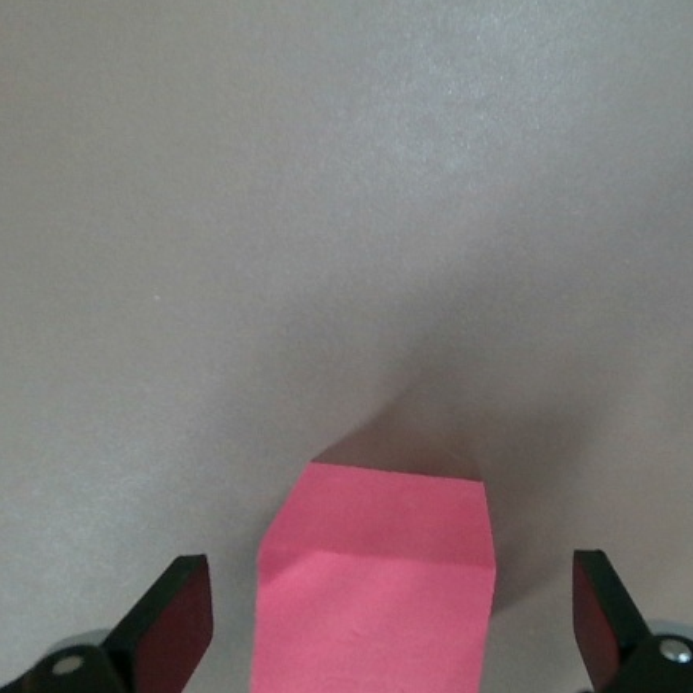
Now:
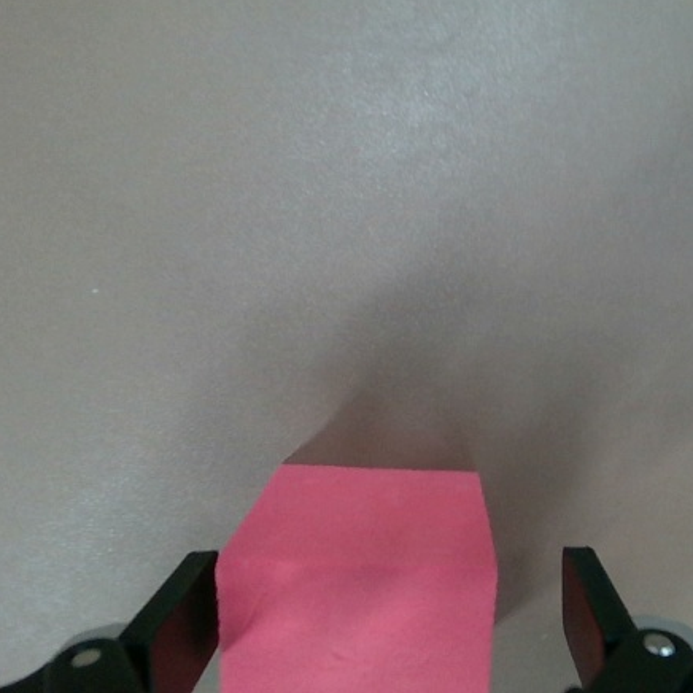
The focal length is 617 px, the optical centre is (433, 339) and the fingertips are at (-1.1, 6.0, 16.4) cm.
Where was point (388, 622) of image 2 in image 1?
[399, 607]
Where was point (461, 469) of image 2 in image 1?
[469, 477]
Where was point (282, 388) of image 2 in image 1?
[314, 393]
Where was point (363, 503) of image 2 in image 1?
[382, 502]
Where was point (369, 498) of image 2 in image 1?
[388, 498]
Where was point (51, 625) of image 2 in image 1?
[96, 587]
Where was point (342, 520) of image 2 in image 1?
[366, 517]
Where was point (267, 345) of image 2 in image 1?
[304, 353]
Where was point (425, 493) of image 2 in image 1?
[437, 496]
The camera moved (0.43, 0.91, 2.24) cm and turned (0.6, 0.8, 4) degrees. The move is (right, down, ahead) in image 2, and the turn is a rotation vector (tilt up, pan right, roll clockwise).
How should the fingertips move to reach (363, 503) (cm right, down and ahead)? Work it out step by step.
Same point in image 1: (382, 502)
Lens distortion: small
Corrected for the turn = (382, 502) rotated by (-0.6, -0.8, -4) degrees = (385, 513)
Disparity in x = 385 - 363 = 22 px
Pixels from centre = 385 - 433 = -48 px
Depth = (focal length * move right - pixels from centre * move ahead) / disparity = (617 * 0.43 - (-48) * 2.24) / 22 = (265.31 - (-107.52)) / 22 = 372.83 / 22 = 16.9 cm
Right of the camera = (x - centre x) * depth / focal length = (363 - 433) * 16.9 / 617 = -1.9 cm
Down from the camera = (y - centre y) * depth / focal length = (503 - 339) * 16.9 / 617 = 4.5 cm
Offset = (right, down, depth) - fingertips = (-1.9, 4.5, 16.9) - (-1.1, 6.0, 16.4) = (-0.8, -1.5, 0.5) cm
If I closed now, would that point be between the fingertips? maybe
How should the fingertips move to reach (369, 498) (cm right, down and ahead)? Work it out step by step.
Same point in image 1: (388, 498)
Lens distortion: small
Corrected for the turn = (388, 498) rotated by (-0.6, -0.8, -4) degrees = (391, 508)
Disparity in x = 391 - 369 = 22 px
Pixels from centre = 391 - 433 = -42 px
Depth = (focal length * move right - pixels from centre * move ahead) / disparity = (617 * 0.43 - (-42) * 2.24) / 22 = (265.31 - (-94.08)) / 22 = 359.39 / 22 = 16.3 cm
Right of the camera = (x - centre x) * depth / focal length = (369 - 433) * 16.3 / 617 = -1.7 cm
Down from the camera = (y - centre y) * depth / focal length = (498 - 339) * 16.3 / 617 = 4.2 cm
Offset = (right, down, depth) - fingertips = (-1.7, 4.2, 16.3) - (-1.1, 6.0, 16.4) = (-0.6, -1.8, -0.1) cm
If I closed now, would that point be between the fingertips? maybe
